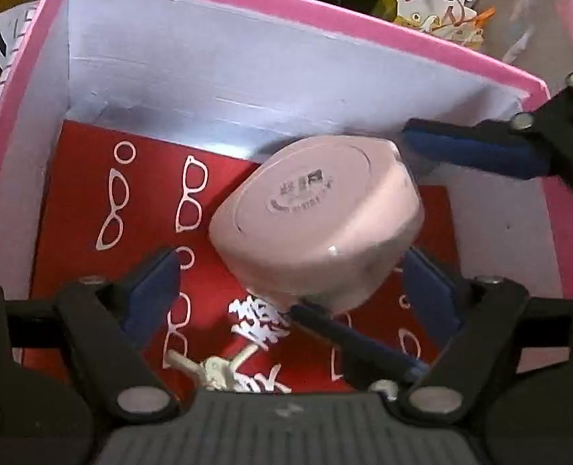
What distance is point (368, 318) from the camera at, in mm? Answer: around 227 mm
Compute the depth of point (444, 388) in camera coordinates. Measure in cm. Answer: around 6.6 cm
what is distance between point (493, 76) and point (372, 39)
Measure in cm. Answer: around 5.8 cm
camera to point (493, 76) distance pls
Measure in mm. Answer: around 190 mm
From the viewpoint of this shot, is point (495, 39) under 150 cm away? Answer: yes
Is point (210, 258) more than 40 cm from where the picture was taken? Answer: no
